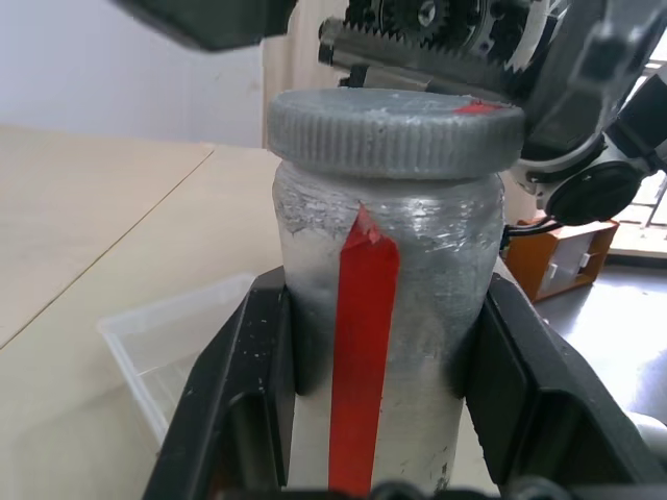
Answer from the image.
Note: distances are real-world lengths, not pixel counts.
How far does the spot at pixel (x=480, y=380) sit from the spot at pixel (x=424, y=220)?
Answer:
0.035 m
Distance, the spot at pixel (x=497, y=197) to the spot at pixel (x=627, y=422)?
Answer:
0.040 m
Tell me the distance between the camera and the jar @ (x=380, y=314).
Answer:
0.065 m
